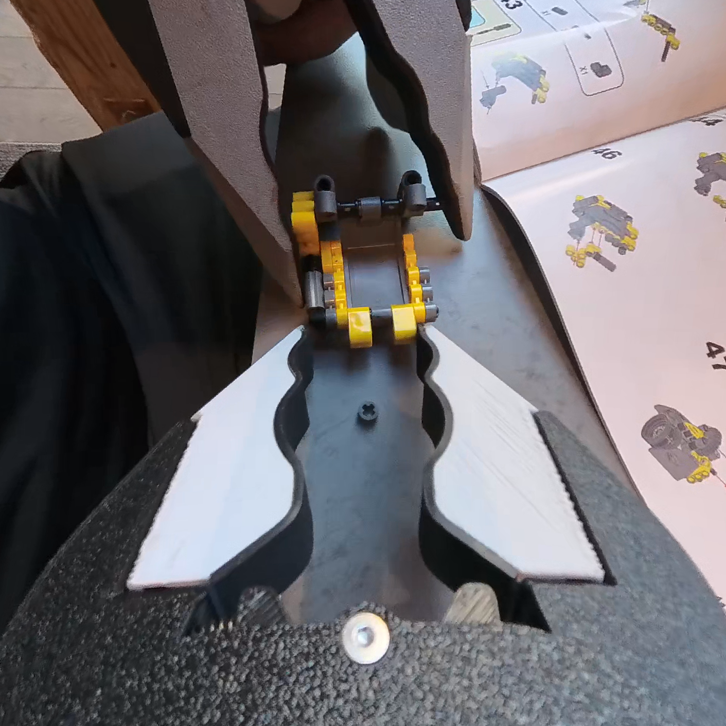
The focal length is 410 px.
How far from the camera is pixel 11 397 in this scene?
0.171 m

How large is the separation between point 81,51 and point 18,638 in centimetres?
94.4

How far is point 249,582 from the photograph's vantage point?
0.064m

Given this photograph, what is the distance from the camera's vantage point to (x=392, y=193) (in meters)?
0.178

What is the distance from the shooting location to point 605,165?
0.167 meters

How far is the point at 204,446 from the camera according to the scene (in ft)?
0.282

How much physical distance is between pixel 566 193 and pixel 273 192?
112mm

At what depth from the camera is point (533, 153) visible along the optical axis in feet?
0.578

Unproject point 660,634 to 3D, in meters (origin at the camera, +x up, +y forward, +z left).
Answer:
(-0.037, 0.054, -0.040)

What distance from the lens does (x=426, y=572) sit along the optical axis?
0.137 metres

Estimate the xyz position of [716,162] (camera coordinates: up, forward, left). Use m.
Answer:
(0.078, 0.162, -0.139)

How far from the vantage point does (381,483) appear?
0.146m

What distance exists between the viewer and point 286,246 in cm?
14.1

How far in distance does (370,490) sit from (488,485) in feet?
0.247

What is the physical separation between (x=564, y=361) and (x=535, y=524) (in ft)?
0.338

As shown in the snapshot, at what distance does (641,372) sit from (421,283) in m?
0.088

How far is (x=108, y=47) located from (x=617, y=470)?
0.929 metres

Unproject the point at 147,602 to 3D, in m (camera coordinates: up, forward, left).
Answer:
(-0.034, 0.059, 0.030)
